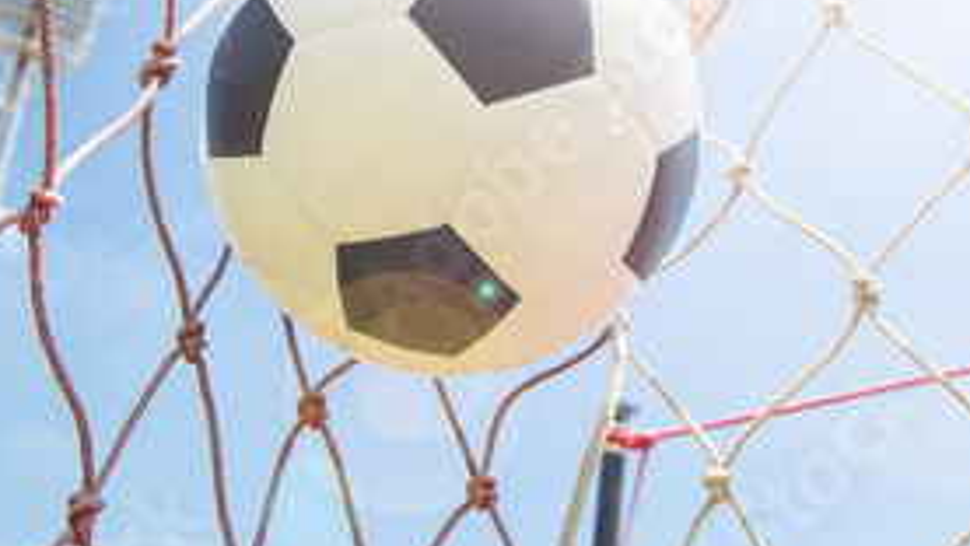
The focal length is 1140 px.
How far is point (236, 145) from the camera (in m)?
0.52
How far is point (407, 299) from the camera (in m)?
0.50
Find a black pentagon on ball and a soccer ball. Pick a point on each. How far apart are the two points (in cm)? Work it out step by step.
Black pentagon on ball: at (506, 19), depth ≈ 50.3 cm
Soccer ball: at (449, 127), depth ≈ 48.7 cm
Offset across the image ≈ 5.3 cm
Depth offset = 50.3 - 48.7 = 1.6 cm
Total distance = √(offset across the image² + depth offset²) = √(5.3² + 1.6²) = 5.5 cm
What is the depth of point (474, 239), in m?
0.49
